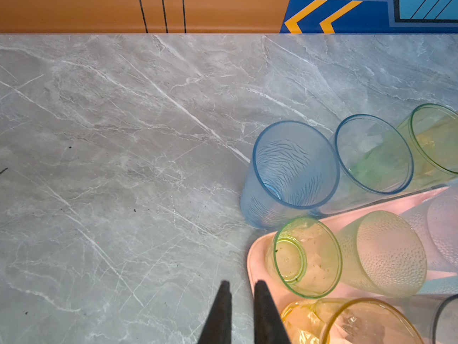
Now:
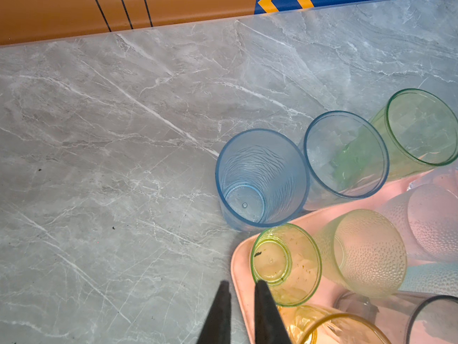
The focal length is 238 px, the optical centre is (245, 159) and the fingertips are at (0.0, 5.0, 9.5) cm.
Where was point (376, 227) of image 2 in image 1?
[397, 229]
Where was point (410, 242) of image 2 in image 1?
[429, 249]
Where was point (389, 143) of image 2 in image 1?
[413, 148]
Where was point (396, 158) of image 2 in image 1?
[419, 162]
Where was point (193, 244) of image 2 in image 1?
[210, 235]
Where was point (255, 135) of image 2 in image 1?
[287, 128]
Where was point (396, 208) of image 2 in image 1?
[415, 216]
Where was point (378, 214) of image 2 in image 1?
[399, 218]
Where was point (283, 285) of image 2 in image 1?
[298, 284]
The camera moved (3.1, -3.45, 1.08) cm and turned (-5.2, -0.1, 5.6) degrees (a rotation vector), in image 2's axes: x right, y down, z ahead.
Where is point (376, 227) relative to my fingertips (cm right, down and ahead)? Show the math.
Same point in image 1: (397, 229)
Lens distortion: small
With the camera's turn undone = (397, 229) rotated by (5.2, 0.1, -5.6) degrees = (400, 191)
Shift in y = 191 - 227 = -36 px
Pixels from centre = 191 - 159 = 32 px
Depth = (focal length * move down - pixels from centre * move ahead) / shift = (238 * (-3.45) - 32 * 1.08) / (-36) = (-821.1 - 34.56) / (-36) = -855.66 / (-36) = 23.8 cm
Right of the camera: about 13.2 cm
Down from the camera: about 6.4 cm
Offset = (right, down, depth) - fingertips = (13.2, 6.4, 23.8) - (0.0, 5.0, 9.5) = (13.2, 1.4, 14.3) cm
Between the fingers? no
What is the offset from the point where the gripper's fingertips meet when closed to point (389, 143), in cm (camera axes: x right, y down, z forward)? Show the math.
Same point in image 1: (413, 148)
Lens distortion: small
With the camera's turn undone = (413, 148) rotated by (5.2, 0.1, -5.6) degrees = (413, 110)
Shift in y = 110 - 143 = -33 px
Pixels from centre = 110 - 159 = -49 px
Depth = (focal length * move down - pixels from centre * move ahead) / shift = (238 * (-3.45) - (-49) * 1.08) / (-33) = (-821.1 - (-52.92)) / (-33) = -768.18 / (-33) = 23.3 cm
Right of the camera = (x - centre x) * depth / focal length = (389 - 245) * 23.3 / 238 = 14.1 cm
Down from the camera = (y - centre y) * depth / focal length = (143 - 159) * 23.3 / 238 = -1.6 cm
Offset = (right, down, depth) - fingertips = (14.1, -1.6, 23.3) - (0.0, 5.0, 9.5) = (14.1, -6.6, 13.8) cm
Between the fingers? no
